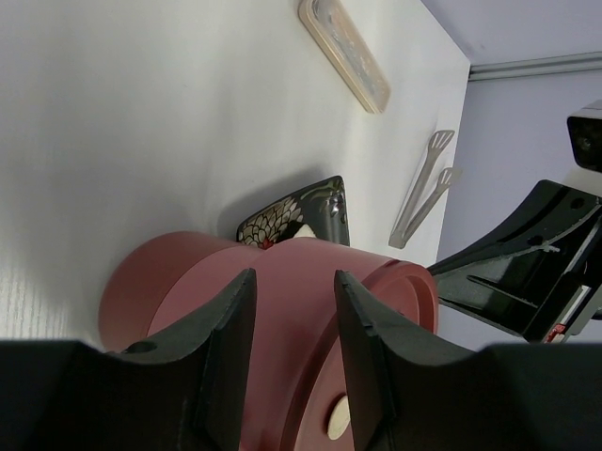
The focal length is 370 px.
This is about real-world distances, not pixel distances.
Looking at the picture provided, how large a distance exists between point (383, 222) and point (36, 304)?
0.514 meters

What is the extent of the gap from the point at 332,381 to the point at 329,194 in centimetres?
33.8

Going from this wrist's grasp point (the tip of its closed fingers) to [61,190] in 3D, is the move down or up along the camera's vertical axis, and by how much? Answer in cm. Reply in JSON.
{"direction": "up", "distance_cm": 4.8}

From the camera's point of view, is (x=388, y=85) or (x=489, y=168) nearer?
(x=388, y=85)

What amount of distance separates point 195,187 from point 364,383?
30.7cm

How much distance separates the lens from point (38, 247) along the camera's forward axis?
0.265 meters

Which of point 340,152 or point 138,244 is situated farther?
point 340,152

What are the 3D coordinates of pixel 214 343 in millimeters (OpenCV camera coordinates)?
(-18, 24, 75)

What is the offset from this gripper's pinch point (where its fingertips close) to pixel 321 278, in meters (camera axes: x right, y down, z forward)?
(0.011, 0.004, 0.024)

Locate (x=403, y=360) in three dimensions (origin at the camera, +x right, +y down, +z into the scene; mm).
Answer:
(16, 20, 56)

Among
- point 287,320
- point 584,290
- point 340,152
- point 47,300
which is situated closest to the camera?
point 287,320

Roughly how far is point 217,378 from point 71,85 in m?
0.277

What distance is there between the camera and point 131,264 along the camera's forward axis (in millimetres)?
301

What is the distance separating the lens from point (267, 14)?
0.385m

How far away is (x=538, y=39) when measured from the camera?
28.22 inches

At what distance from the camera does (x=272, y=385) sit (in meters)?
0.153

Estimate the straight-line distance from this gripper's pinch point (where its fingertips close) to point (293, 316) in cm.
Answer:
2.3

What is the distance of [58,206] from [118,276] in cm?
7.0

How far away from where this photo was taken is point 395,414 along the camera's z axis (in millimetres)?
61

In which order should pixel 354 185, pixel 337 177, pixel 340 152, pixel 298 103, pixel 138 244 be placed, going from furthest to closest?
pixel 354 185
pixel 340 152
pixel 337 177
pixel 298 103
pixel 138 244

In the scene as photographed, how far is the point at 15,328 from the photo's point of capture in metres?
0.263

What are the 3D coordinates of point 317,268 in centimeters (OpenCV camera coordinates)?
(0.7, 1.9, 18.0)

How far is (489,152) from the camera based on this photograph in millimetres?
876

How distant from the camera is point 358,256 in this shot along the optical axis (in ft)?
0.603

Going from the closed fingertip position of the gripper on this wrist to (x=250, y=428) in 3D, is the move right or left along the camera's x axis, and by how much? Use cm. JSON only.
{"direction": "left", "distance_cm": 2.0}

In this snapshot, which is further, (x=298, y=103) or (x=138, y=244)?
(x=298, y=103)

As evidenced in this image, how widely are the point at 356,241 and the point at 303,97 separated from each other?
0.812ft
